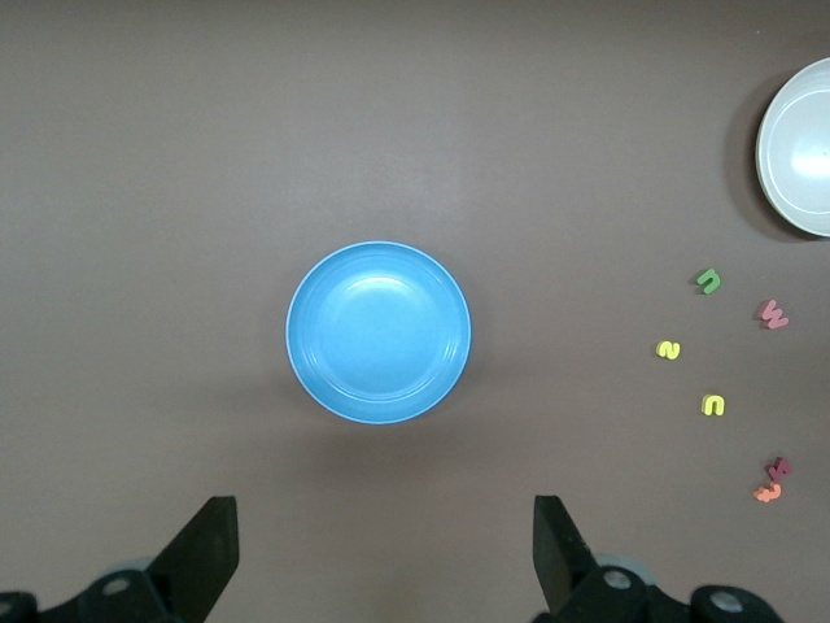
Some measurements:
- Under 20 centimeters from my fingertips to the round mid-blue plate seen at (379, 314)?
- no
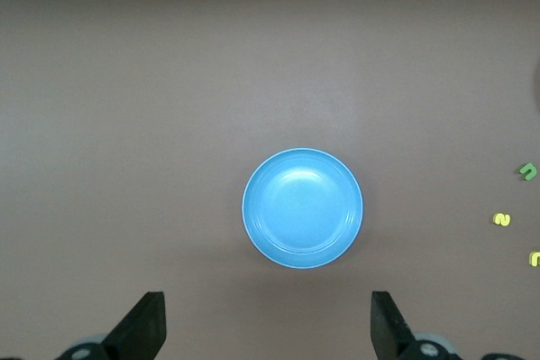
- Under 25 centimeters from my fingertips to the round mid-blue plate seen at (303, 198)?
- no
